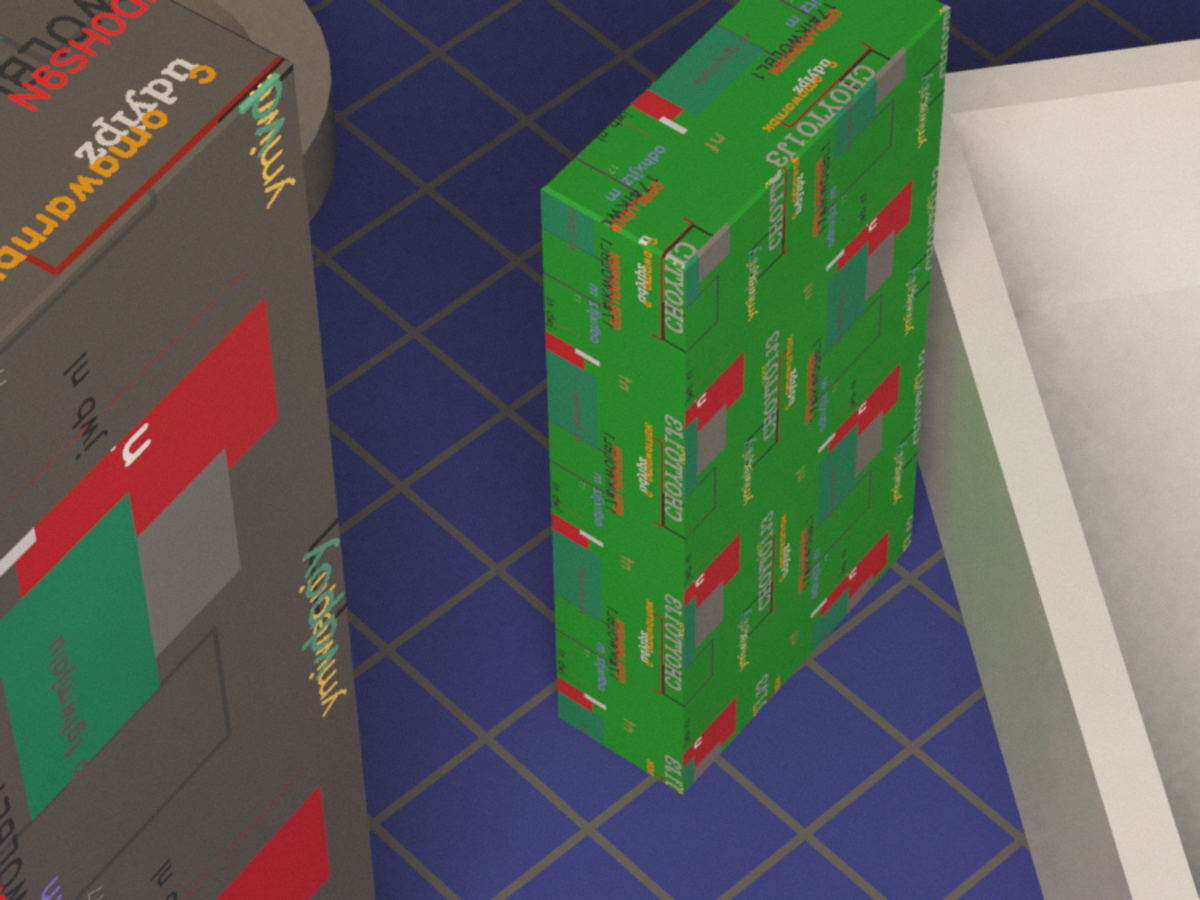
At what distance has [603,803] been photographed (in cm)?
91.0

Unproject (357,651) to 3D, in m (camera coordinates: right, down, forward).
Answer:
(-0.055, 0.045, 0.937)

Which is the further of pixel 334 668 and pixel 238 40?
pixel 334 668

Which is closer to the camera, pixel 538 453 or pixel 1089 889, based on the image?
pixel 1089 889

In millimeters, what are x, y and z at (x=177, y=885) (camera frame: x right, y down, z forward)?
(-74, 76, 727)

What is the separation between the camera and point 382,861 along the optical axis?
901 mm

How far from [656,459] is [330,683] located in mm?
111

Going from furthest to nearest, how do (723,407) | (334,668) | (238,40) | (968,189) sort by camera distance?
(968,189), (723,407), (334,668), (238,40)

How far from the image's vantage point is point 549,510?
3.157 ft

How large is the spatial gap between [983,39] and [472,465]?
7.39 inches

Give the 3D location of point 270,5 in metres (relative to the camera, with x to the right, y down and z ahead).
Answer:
(-0.082, -0.110, 1.034)

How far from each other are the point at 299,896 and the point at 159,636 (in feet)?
0.366

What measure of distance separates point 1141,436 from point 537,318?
0.147 m

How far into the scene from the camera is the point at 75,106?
622 mm

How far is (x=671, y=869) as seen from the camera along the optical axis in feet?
2.950

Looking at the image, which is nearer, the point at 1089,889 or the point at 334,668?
the point at 334,668

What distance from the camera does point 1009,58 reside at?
105.2 centimetres

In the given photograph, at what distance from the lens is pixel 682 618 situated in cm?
86.1

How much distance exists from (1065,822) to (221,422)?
0.867ft

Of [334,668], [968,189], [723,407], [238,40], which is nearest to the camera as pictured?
[238,40]

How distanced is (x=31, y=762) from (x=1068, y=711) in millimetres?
258

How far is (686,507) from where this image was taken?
2.732ft

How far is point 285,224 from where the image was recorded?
64.9cm
